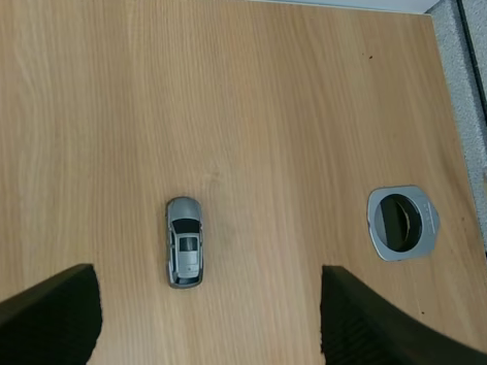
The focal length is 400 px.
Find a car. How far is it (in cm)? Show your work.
Position in the image: (183, 210)
Endpoints: (183, 197), (185, 288)
Apparent span = √((185 − 183)² + (288 − 197)²) = 91 px
Physical span ≈ 6.7 cm
Distance = focal length × physical span ÷ apparent span = 400 × 6.7 ÷ 91 = 29.5 cm
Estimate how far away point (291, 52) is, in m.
0.38
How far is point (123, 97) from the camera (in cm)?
31.8
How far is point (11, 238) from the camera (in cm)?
27.5
